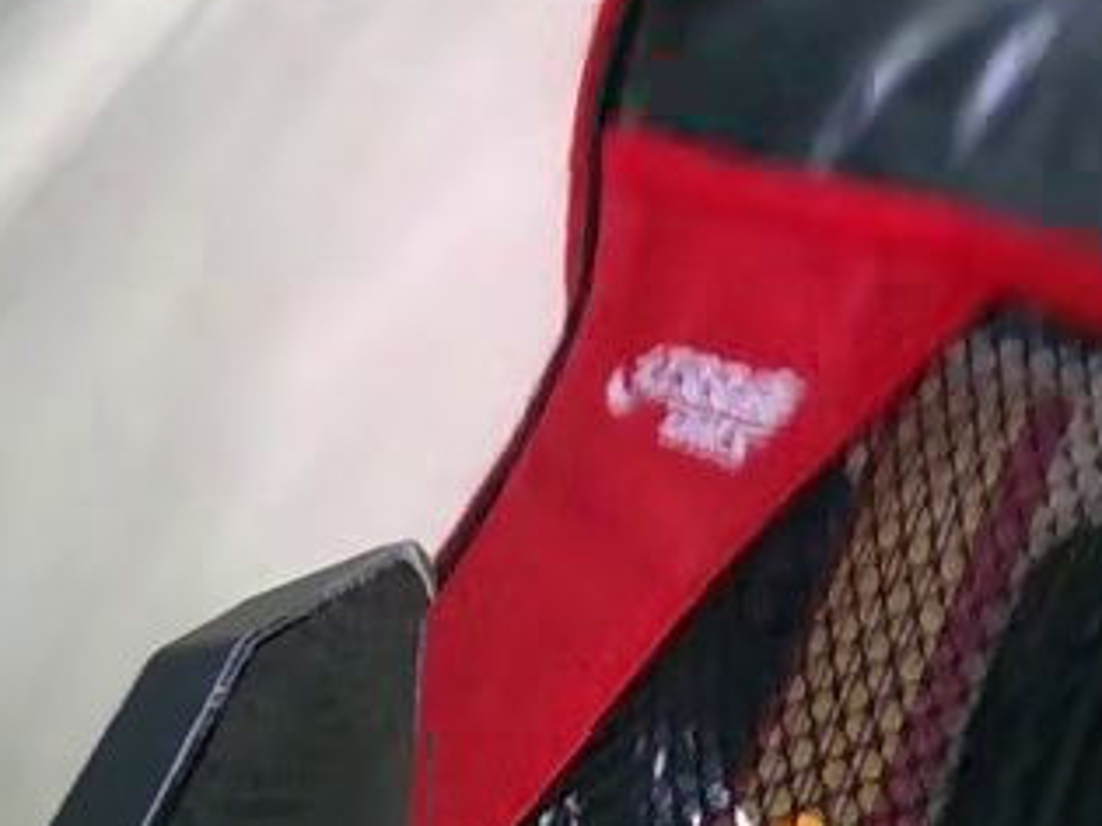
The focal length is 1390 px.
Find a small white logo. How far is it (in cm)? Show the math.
Pixel: (697, 393)
Endpoints: (691, 451), (712, 355)
Apparent size = sqrt((712 - 691)^2 + (451 - 355)^2) = 98 px
Actual size: about 1.3 cm
Depth = focal length * actual size / apparent size = 1390 * 1.3 / 98 = 18.4 cm
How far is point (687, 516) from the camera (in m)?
0.181
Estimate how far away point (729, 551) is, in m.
0.175
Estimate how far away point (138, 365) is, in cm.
26.1
